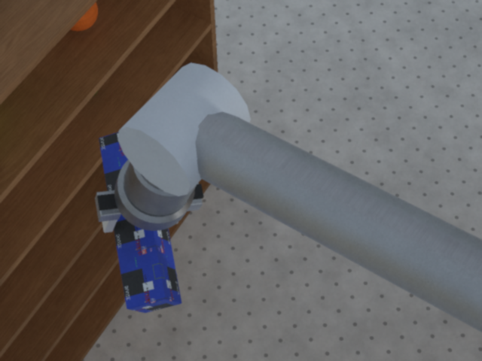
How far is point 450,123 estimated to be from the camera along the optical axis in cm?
201.5

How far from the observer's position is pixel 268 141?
2.150 ft

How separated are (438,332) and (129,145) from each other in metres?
1.195

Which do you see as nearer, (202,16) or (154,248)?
(154,248)

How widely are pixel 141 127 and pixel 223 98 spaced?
0.068 meters

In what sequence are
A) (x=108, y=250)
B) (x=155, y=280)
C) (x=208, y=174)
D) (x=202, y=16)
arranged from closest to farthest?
(x=208, y=174) < (x=155, y=280) < (x=202, y=16) < (x=108, y=250)

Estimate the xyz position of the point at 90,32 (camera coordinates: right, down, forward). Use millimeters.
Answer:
(-227, -224, 1349)

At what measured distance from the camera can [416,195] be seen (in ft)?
6.276

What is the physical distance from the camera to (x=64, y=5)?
1.172m

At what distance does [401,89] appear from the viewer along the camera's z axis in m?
2.070

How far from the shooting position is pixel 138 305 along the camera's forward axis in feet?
2.869

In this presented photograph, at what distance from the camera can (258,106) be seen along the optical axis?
80.69 inches

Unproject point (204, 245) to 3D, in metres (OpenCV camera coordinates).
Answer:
(-0.076, 0.135, 1.853)

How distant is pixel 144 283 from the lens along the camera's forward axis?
0.878m

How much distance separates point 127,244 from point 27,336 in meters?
0.756

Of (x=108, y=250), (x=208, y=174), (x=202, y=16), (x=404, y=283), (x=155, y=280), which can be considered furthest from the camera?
(x=108, y=250)

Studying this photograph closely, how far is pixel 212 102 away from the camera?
677mm

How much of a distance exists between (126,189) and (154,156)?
13.6cm

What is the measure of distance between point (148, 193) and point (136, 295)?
0.156 metres

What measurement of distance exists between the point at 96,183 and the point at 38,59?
18.06 inches

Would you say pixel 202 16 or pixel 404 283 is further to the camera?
pixel 202 16

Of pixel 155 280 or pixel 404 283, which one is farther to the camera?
pixel 155 280

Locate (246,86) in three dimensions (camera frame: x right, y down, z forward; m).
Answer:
(0.013, -0.220, 2.083)
